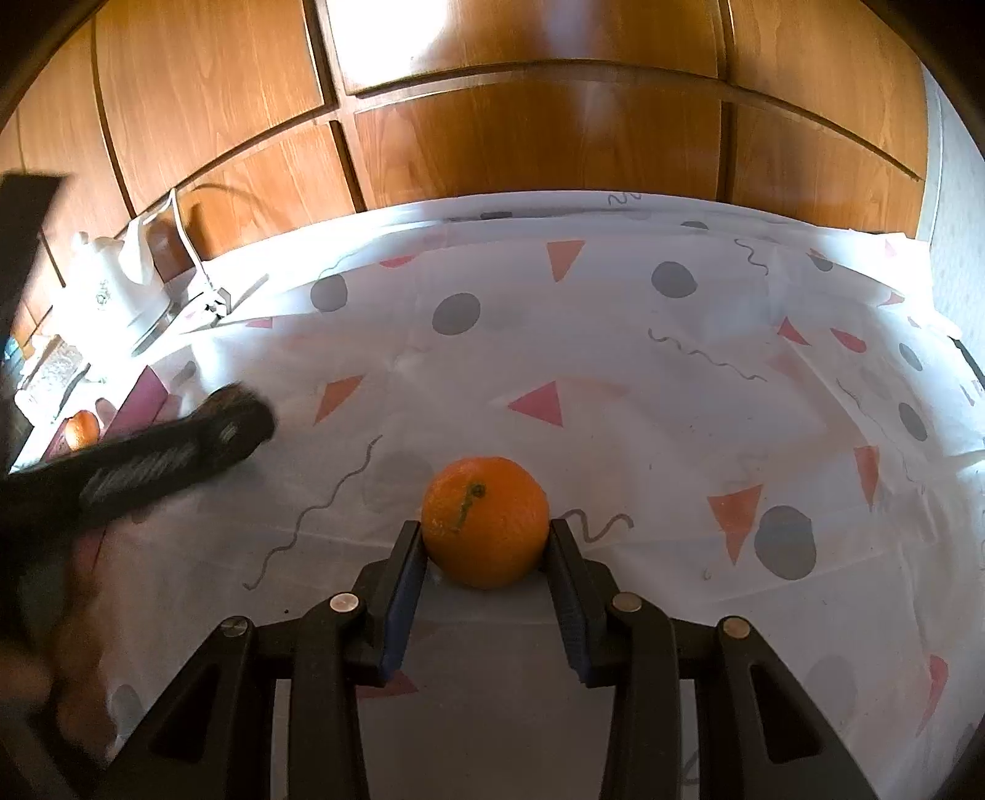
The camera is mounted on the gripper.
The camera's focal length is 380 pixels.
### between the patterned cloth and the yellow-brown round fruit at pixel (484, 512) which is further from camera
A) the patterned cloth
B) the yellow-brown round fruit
A

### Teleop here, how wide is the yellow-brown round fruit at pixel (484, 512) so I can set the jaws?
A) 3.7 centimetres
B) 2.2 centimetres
A

